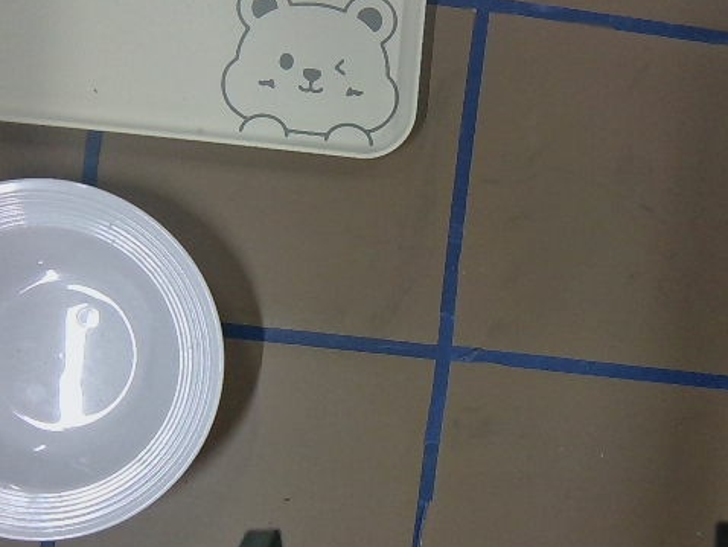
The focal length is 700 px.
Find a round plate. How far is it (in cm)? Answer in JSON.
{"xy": [89, 331], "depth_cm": 46.1}
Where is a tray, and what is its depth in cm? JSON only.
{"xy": [258, 34], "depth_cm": 47.0}
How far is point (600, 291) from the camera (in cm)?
49.4
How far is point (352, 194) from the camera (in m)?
0.478
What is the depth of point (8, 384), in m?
0.456
